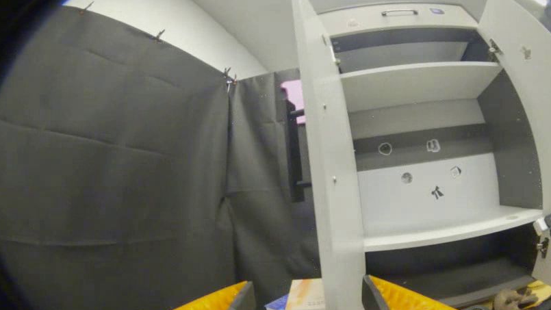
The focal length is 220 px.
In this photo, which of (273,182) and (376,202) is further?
(273,182)

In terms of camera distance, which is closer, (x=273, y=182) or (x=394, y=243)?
(x=394, y=243)

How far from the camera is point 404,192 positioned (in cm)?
61.7

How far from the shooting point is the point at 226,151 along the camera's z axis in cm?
131.8

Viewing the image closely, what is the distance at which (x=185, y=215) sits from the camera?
931mm

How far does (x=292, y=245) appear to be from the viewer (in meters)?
1.029

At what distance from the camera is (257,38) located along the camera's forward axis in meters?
2.659

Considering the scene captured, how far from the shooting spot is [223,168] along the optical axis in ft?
4.084

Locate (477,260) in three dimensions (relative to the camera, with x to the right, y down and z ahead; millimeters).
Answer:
(653, 381, 398)

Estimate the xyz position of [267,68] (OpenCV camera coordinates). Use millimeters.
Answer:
(-165, -1575, 3275)

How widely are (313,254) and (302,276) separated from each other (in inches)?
6.29

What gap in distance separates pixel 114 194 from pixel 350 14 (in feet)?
3.732

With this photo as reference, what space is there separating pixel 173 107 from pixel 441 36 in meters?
1.232

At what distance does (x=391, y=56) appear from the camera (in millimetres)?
637

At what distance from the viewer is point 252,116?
4.463ft

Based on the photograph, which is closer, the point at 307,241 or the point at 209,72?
the point at 307,241

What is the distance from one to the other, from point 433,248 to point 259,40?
3169 mm

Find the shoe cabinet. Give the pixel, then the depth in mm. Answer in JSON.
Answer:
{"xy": [446, 128], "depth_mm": 575}
